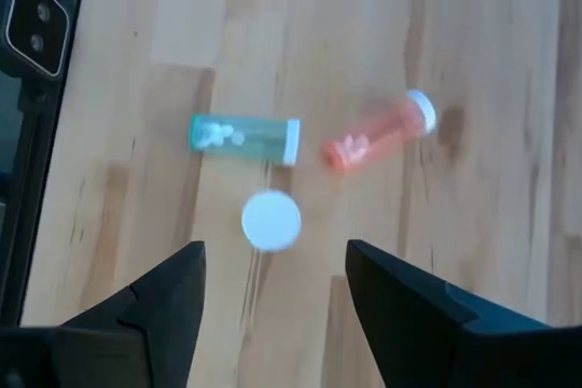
Treating the picture as a map oriented with south at the top, which is further south: the pink bottle at pixel (405, 122) or the white cap at pixel (271, 216)?

the pink bottle

Viewing this photo on a small screen that starts at the top and scrolls down, which of the white cap at pixel (271, 216) or the pink bottle at pixel (405, 122) comes into view first?

the pink bottle

Is the white cap at pixel (271, 216)'s center x pixel coordinate greater than the pink bottle at pixel (405, 122)'s?

no

If this image were shown on a transparent display and viewed from its front, is the white cap at pixel (271, 216) to the right or left of the pink bottle at pixel (405, 122)?

left

